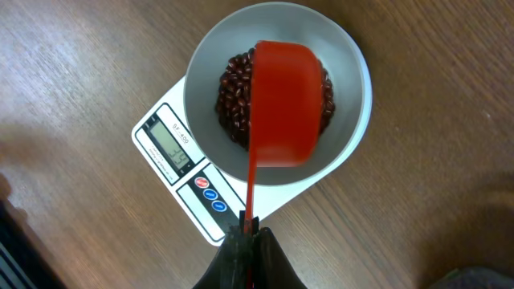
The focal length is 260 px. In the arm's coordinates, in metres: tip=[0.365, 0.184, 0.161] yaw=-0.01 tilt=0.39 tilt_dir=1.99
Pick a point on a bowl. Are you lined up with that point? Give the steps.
Bowl: at (277, 21)
Going straight down, the gripper lands at: (275, 187)
Offset right in the picture: about 0.000 m
Offset up in the picture: about 0.113 m
Picture right, in the arm's axes = (cos(yaw), sin(yaw)) = (cos(-0.01), sin(-0.01)) = (1.000, -0.010)
Picture up, in the arm's axes = (-sin(yaw), cos(yaw)) = (0.010, 1.000)
Move = offset right * picture right + offset up * picture up = 0.000 * (1.000, -0.010) + 0.113 * (0.010, 1.000) = (0.001, 0.113) m
New position = tip + move = (0.365, 0.184) + (0.001, 0.113) = (0.366, 0.297) m
Distance to move = sqrt(0.001^2 + 0.113^2) = 0.113 m
Lined up (within 0.02 m)? 0.113 >= 0.02, so no
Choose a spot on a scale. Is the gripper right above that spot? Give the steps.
Scale: at (207, 192)
Going straight down, the gripper lands at: (275, 187)
Offset right in the picture: about -0.074 m
Offset up in the picture: about -0.025 m
Picture right, in the arm's axes = (cos(yaw), sin(yaw)) = (cos(-0.01), sin(-0.01)) = (1.000, -0.010)
Picture up, in the arm's axes = (-sin(yaw), cos(yaw)) = (0.010, 1.000)
Move = offset right * picture right + offset up * picture up = -0.074 * (1.000, -0.010) + (-0.025) * (0.010, 1.000) = (-0.074, -0.024) m
New position = tip + move = (0.365, 0.184) + (-0.074, -0.024) = (0.291, 0.160) m
Distance to move = sqrt((-0.074)^2 + (-0.024)^2) = 0.078 m
Lined up (within 0.02 m)? 0.078 >= 0.02, so no
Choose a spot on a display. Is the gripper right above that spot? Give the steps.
Display: at (169, 144)
Going straight down, the gripper lands at: (275, 187)
Offset right in the picture: about -0.114 m
Offset up in the picture: about 0.022 m
Picture right, in the arm's axes = (cos(yaw), sin(yaw)) = (cos(-0.01), sin(-0.01)) = (1.000, -0.010)
Picture up, in the arm's axes = (-sin(yaw), cos(yaw)) = (0.010, 1.000)
Move = offset right * picture right + offset up * picture up = -0.114 * (1.000, -0.010) + 0.022 * (0.010, 1.000) = (-0.114, 0.023) m
New position = tip + move = (0.365, 0.184) + (-0.114, 0.023) = (0.251, 0.207) m
Distance to move = sqrt((-0.114)^2 + 0.023^2) = 0.116 m
Lined up (within 0.02 m)? 0.116 >= 0.02, so no
